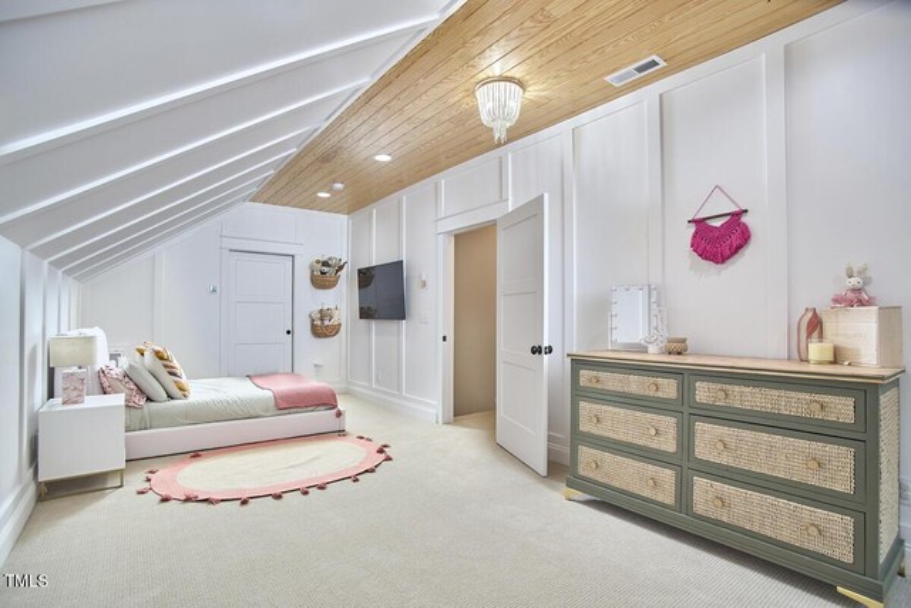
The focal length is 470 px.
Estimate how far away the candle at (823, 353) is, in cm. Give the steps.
Edges: (807, 352), (835, 352)
Physical size ≈ 12.8 cm
Size in pixels = 835 - 807 = 28 px
Depth = focal length * physical size / size in pixels = 470 * 12.8 / 28 = 214.9 cm
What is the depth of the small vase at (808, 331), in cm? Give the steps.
Edges: (808, 307), (807, 361)
Physical size ≈ 26.7 cm
Size in pixels = sqrt((808 - 807)^2 + (361 - 307)^2) = 54 px
Depth = focal length * physical size / size in pixels = 470 * 26.7 / 54 = 232.4 cm
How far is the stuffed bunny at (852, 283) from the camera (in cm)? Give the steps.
Edges: (831, 301), (875, 301)
Physical size ≈ 21.2 cm
Size in pixels = 875 - 831 = 44 px
Depth = focal length * physical size / size in pixels = 470 * 21.2 / 44 = 226.5 cm
